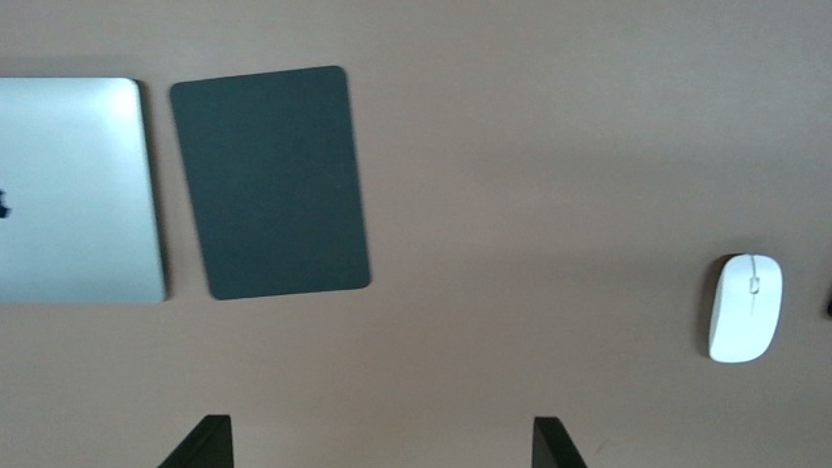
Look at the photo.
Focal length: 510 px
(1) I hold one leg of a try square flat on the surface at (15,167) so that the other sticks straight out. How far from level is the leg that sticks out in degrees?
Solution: 89
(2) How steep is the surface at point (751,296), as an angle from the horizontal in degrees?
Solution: 6
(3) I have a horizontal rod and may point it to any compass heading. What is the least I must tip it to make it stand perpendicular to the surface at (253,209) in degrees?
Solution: 89
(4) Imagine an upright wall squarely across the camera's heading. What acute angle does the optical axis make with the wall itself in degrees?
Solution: 13
